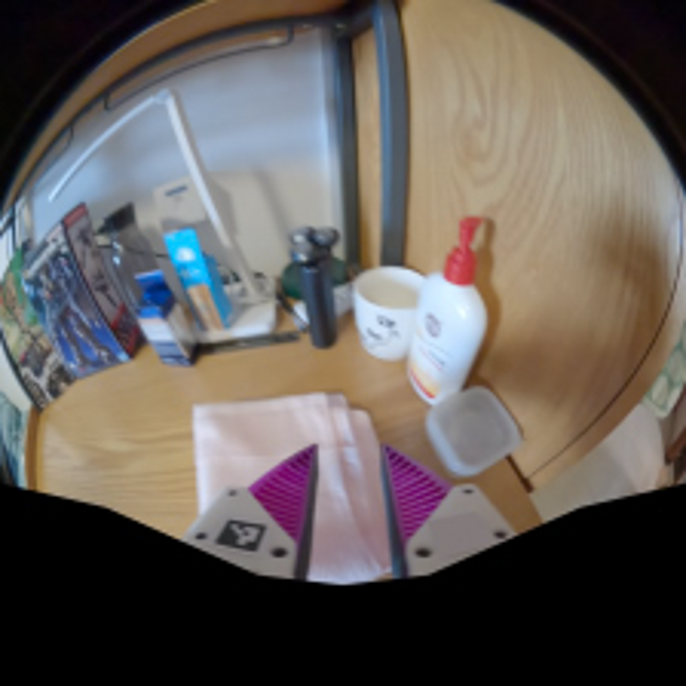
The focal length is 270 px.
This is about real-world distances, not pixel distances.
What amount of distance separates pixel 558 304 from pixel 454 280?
0.295 ft

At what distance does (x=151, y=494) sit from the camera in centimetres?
21.2

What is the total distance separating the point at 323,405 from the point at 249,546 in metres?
0.21

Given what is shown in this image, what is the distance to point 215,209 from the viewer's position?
0.991 feet

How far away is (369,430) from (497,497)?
0.16 metres

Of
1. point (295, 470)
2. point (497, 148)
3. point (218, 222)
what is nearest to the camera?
point (295, 470)

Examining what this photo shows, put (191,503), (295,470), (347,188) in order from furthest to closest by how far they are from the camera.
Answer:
(347,188)
(191,503)
(295,470)

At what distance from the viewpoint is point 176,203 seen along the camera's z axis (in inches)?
13.42

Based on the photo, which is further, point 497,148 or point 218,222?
point 218,222

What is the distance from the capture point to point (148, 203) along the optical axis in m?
0.35

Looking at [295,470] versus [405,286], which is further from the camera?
[405,286]

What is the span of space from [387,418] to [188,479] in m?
0.24

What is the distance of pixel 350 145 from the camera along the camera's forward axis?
1.246 feet

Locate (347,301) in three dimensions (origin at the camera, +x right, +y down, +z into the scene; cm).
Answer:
(0.6, -6.6, 43.2)

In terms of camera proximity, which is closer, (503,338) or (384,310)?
(503,338)

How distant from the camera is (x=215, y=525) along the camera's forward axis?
0.234ft

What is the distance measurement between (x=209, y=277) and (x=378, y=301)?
22.5 centimetres

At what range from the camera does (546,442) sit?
18.2 centimetres

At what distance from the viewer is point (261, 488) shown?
0.10m

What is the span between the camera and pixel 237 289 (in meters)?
0.38

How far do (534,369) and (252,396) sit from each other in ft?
1.03

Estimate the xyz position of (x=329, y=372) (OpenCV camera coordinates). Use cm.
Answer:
(-1.9, 3.8, 34.4)

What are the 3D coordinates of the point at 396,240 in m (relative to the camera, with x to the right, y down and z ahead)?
(0.072, -0.138, 0.342)
